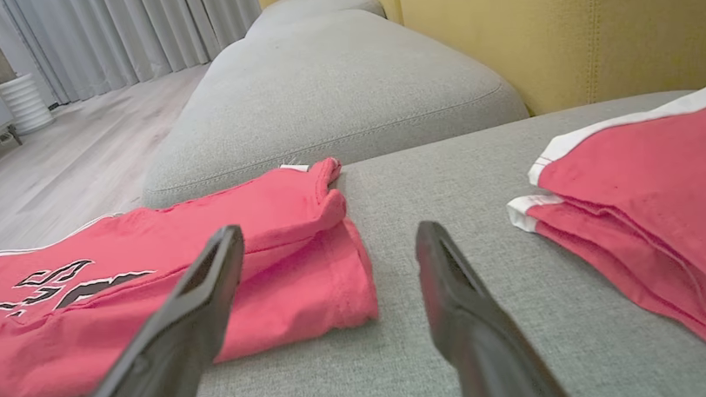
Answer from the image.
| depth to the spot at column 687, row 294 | 7.1in |
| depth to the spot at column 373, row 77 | 25.3in |
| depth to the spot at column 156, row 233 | 13.5in |
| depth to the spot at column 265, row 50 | 39.8in |
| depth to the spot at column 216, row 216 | 13.2in |
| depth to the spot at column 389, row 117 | 22.1in |
